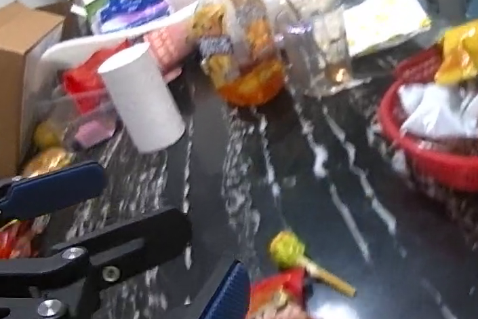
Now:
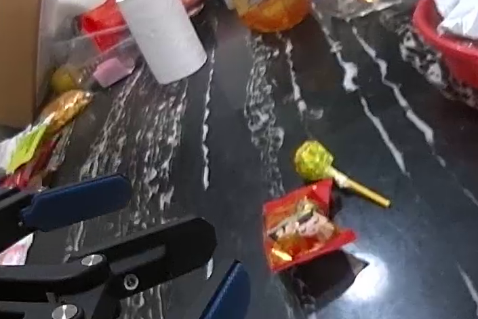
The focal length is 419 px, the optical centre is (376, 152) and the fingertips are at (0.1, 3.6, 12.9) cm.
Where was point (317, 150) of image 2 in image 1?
[290, 241]
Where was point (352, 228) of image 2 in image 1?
[322, 315]
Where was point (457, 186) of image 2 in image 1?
[415, 277]
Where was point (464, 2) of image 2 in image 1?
[426, 102]
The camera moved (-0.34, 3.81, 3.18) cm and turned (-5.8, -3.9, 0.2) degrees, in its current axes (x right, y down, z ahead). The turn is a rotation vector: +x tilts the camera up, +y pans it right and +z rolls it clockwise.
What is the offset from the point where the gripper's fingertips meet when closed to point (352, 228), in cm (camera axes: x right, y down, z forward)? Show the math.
Same point in image 1: (322, 315)
Lens distortion: too large to triangulate
Depth ≈ 26.4 cm
Right of the camera = (x - centre x) · depth / focal length = (352 - 376) · 26.4 / 419 = -1.5 cm
Down from the camera = (y - centre y) · depth / focal length = (228 - 152) · 26.4 / 419 = 4.8 cm
Offset = (right, down, depth) - fingertips = (-1.5, 4.8, 26.4) - (0.1, 3.6, 12.9) = (-1.6, 1.2, 13.5) cm
Would the fingertips close on that exact spot? no
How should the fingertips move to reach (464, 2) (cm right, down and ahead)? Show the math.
Same point in image 1: (426, 102)
Lens distortion: too large to triangulate
Depth ≈ 29.9 cm
Right of the camera ≈ 6.7 cm
Down from the camera ≈ -11.4 cm
Offset = (right, down, depth) - fingertips = (6.7, -11.4, 29.9) - (0.1, 3.6, 12.9) = (6.6, -15.0, 17.0) cm
Would the fingertips close on that exact spot? no
